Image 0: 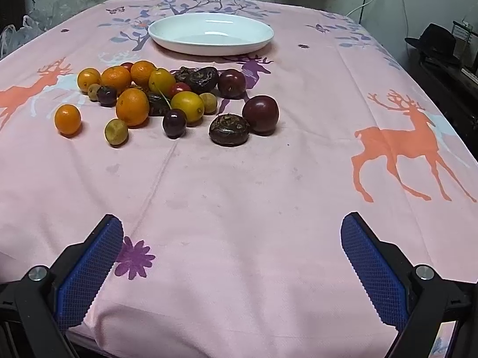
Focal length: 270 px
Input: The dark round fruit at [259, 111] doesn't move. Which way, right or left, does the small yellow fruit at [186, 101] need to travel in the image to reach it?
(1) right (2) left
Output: 1
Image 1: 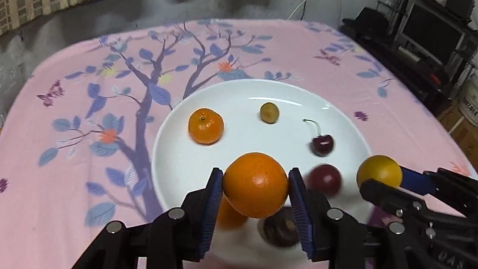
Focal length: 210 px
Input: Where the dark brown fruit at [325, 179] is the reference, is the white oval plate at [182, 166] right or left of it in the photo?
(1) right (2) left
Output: 2
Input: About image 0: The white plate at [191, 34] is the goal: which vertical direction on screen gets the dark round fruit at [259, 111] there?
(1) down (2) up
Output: 2
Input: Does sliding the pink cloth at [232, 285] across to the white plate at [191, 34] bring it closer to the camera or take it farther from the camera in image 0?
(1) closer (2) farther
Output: 2
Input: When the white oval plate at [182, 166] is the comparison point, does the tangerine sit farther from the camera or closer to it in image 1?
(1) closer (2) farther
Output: 1
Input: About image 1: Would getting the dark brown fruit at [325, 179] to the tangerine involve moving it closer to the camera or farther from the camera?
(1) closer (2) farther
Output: 1
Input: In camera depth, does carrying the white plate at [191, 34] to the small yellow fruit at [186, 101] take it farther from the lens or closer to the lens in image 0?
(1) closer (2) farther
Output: 1
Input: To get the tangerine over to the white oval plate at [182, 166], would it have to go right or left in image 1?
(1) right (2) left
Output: 2
